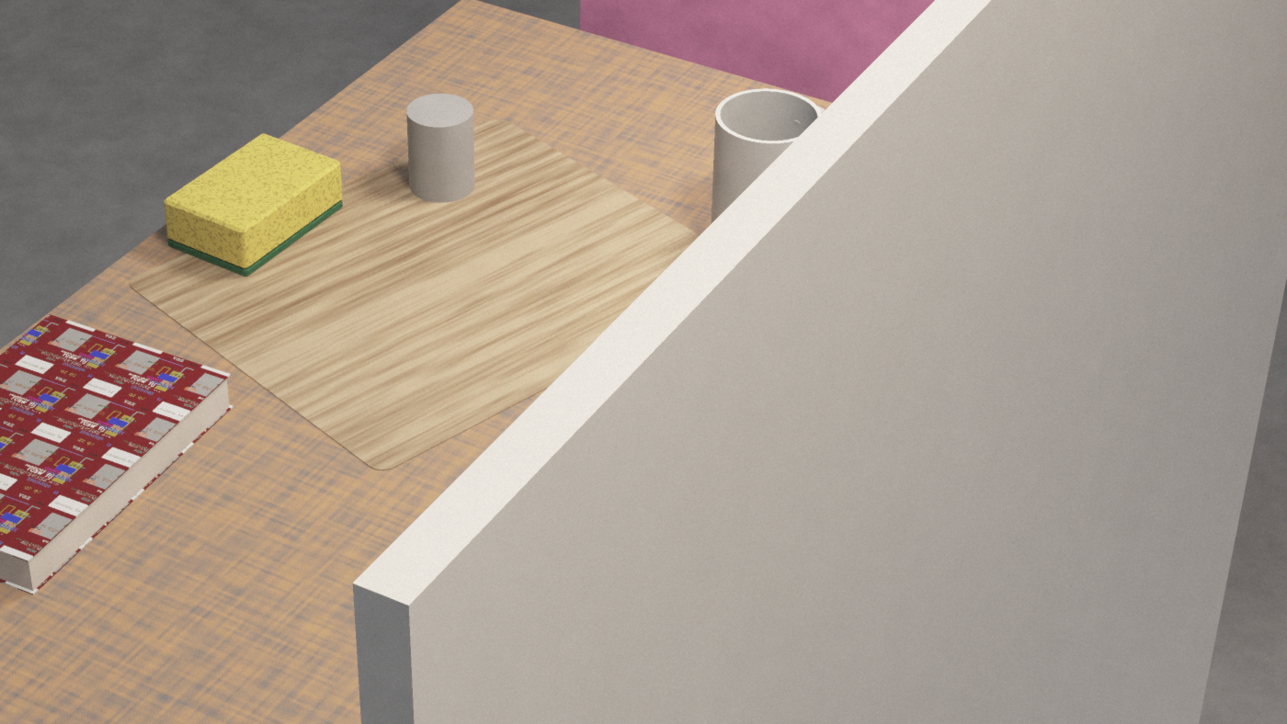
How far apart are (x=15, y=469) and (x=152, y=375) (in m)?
0.119

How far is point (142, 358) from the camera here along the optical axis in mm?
1660

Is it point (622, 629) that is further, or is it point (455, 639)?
point (622, 629)

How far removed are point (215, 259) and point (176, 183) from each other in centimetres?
133.6

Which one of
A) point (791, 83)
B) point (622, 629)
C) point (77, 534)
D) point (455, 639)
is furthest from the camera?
point (791, 83)

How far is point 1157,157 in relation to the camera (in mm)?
1428

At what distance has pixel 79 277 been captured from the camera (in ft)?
9.605

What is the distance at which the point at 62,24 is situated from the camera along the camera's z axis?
3.400 meters

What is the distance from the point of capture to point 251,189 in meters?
1.800

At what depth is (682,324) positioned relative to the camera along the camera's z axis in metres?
0.895

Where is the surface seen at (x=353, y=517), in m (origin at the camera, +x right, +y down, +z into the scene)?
(-0.175, 0.094, 1.576)

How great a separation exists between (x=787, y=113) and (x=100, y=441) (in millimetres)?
516

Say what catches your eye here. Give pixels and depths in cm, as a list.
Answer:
- cylinder (440,147): 183.6 cm
- book (87,437): 159.2 cm

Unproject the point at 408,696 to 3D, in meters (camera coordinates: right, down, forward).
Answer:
(-0.071, 0.102, 0.795)

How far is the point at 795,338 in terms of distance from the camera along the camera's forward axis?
1.000m

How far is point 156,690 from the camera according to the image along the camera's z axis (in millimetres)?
1451

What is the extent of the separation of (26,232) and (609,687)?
2.191 meters
